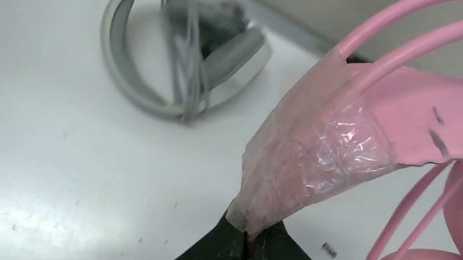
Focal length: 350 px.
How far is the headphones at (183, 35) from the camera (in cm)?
43.6
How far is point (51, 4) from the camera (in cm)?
43.6
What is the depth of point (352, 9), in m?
0.548
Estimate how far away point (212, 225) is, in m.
0.463
